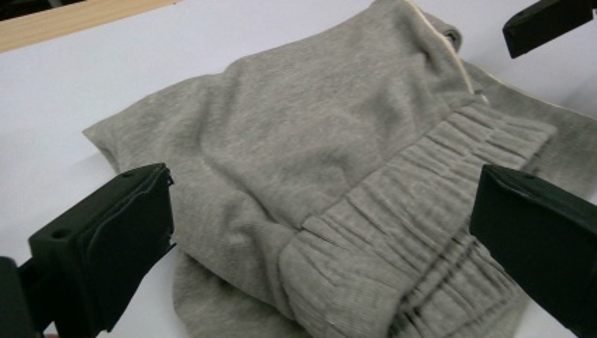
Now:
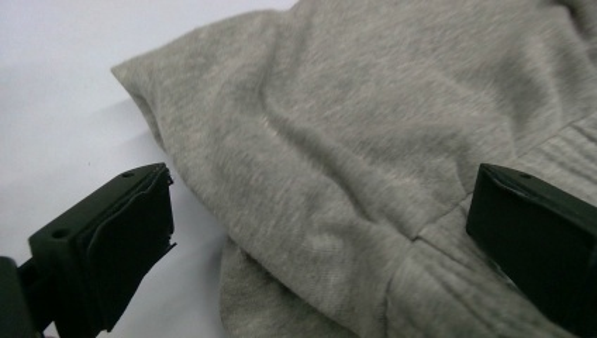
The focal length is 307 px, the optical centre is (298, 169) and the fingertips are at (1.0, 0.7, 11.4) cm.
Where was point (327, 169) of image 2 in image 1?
[244, 188]
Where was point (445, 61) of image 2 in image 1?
[344, 99]
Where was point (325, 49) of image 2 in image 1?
[250, 100]
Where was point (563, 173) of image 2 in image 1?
[414, 168]
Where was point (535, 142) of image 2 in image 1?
[396, 150]
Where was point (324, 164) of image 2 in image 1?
[245, 185]
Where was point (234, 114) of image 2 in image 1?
[173, 156]
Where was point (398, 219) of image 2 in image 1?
[287, 217]
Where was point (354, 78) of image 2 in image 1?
[272, 119]
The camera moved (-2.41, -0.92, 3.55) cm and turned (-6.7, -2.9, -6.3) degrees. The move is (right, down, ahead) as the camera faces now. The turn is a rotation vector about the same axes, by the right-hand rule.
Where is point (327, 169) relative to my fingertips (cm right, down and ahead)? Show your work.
Match in image 1: (244, 188)
Lens distortion: small
Corrected for the turn = (244, 188) rotated by (6.7, 2.9, 6.3) degrees = (260, 147)
Disparity in x = 260 - 327 = -67 px
Pixels from centre = 260 - 298 = -38 px
Depth = (focal length * move right - pixels from centre * move ahead) / disparity = (307 * (-2.41) - (-38) * 3.55) / (-67) = (-739.87 - (-134.9)) / (-67) = -604.97 / (-67) = 9.0 cm
Right of the camera = (x - centre x) * depth / focal length = (327 - 298) * 9.0 / 307 = 0.9 cm
Down from the camera = (y - centre y) * depth / focal length = (169 - 169) * 9.0 / 307 = 0.0 cm
From the fingertips = (right, down, depth) - fingertips = (0.9, 0.0, 9.0) - (1.0, 0.7, 11.4) = (-0.1, -0.7, -2.4) cm
Between the fingers? maybe
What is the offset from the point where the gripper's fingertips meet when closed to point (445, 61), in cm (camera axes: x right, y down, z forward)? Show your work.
Match in image 1: (344, 99)
Lens distortion: small
Corrected for the turn = (344, 99) rotated by (6.7, 2.9, 6.3) degrees = (372, 66)
Disparity in x = 372 - 445 = -73 px
Pixels from centre = 372 - 298 = 74 px
Depth = (focal length * move right - pixels from centre * move ahead) / disparity = (307 * (-2.41) - 74 * 3.55) / (-73) = (-739.87 - 262.7) / (-73) = -1002.57 / (-73) = 13.7 cm
Right of the camera = (x - centre x) * depth / focal length = (445 - 298) * 13.7 / 307 = 6.6 cm
Down from the camera = (y - centre y) * depth / focal length = (61 - 169) * 13.7 / 307 = -4.8 cm
From the fingertips = (right, down, depth) - fingertips = (6.6, -4.8, 13.7) - (1.0, 0.7, 11.4) = (5.6, -5.5, 2.3) cm
Between the fingers? no
